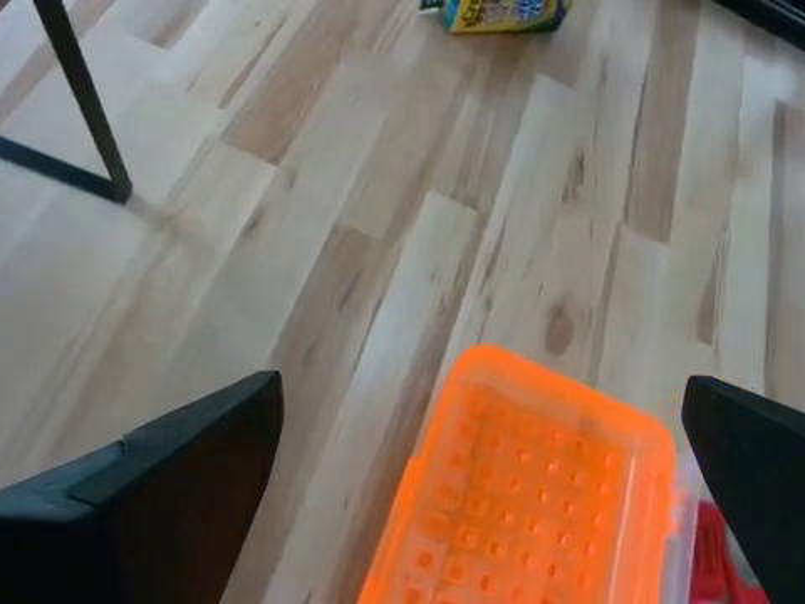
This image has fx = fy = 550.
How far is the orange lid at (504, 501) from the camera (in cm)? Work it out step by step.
Physical size ≈ 15.2 cm
Edge pixels: (406, 466), (663, 559)
Size in pixels = √((663 − 406)² + (559 − 466)²) = 273 px
Distance from the camera = focal length × physical size ÷ size in pixels = 550 × 15.2 ÷ 273 = 30.6 cm
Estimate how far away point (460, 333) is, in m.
0.318
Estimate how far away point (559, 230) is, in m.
0.366
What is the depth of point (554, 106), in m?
0.408
